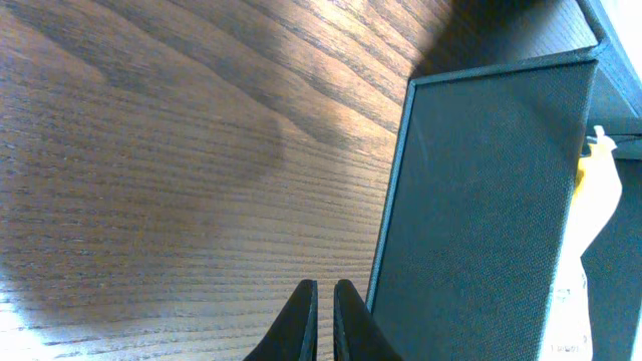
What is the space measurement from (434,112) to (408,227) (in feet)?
0.196

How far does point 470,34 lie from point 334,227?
154mm

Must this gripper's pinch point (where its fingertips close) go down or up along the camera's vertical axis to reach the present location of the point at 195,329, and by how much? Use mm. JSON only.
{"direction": "down", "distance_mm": 23}

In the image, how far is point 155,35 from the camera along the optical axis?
0.103 metres

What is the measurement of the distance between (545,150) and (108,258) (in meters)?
0.156

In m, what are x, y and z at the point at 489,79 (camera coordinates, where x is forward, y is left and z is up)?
(0.143, -0.073, 0.045)

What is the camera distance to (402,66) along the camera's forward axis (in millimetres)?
173

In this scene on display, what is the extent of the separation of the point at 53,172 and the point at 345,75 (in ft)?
0.377

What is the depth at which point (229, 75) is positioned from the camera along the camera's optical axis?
0.119 metres

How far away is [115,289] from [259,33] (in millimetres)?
103

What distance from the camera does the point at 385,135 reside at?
0.171 metres

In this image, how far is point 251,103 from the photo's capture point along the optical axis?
12.5 cm

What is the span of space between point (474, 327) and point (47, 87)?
0.551 feet

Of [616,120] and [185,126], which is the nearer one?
[185,126]

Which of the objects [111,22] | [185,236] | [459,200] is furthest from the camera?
[459,200]

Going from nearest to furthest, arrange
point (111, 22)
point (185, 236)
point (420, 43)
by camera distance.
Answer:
1. point (111, 22)
2. point (185, 236)
3. point (420, 43)

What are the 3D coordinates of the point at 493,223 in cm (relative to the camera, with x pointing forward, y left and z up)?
(13.3, -6.9, -1.7)

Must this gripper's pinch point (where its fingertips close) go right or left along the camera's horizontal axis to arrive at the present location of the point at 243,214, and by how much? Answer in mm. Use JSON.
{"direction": "left", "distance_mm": 31}

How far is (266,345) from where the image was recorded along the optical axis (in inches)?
2.31

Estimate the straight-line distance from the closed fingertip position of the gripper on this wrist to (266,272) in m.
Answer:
0.049

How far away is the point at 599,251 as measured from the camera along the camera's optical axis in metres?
0.248

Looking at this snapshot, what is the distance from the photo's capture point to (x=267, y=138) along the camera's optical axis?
13.1 cm

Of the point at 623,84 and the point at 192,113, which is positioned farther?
the point at 623,84

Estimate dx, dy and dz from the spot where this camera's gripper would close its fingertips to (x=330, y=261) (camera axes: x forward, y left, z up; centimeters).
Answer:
(6.4, -0.4, -0.5)

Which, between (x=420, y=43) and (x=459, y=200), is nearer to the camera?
(x=459, y=200)

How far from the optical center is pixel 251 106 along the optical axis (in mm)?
125

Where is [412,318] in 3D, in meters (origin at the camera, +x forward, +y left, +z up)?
(0.156, -0.043, -0.066)
